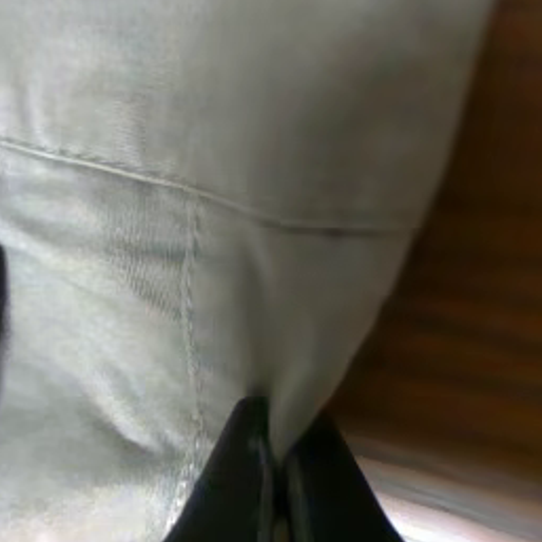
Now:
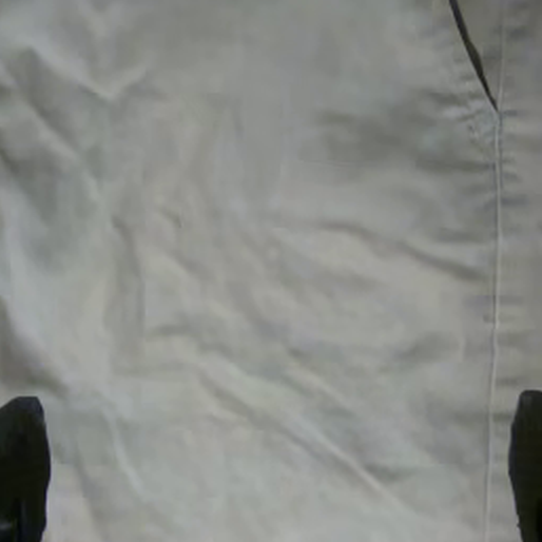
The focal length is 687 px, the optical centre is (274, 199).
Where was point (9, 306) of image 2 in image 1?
out of view
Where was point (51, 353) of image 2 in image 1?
out of view
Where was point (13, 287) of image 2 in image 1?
out of view
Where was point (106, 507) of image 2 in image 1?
out of view
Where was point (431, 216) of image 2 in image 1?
out of view
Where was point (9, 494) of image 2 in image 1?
on the gripper
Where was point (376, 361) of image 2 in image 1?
out of view
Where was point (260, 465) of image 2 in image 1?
out of view
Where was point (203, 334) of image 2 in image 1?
out of view
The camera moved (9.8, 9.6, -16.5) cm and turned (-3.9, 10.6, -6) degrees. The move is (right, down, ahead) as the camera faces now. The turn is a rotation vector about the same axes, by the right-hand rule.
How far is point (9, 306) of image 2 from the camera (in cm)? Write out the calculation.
Same point in image 1: out of view, so can't triangulate
Estimated depth ≈ 28.3 cm
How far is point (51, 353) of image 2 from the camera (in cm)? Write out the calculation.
Same point in image 1: out of view, so can't triangulate
Estimated depth ≈ 28.2 cm
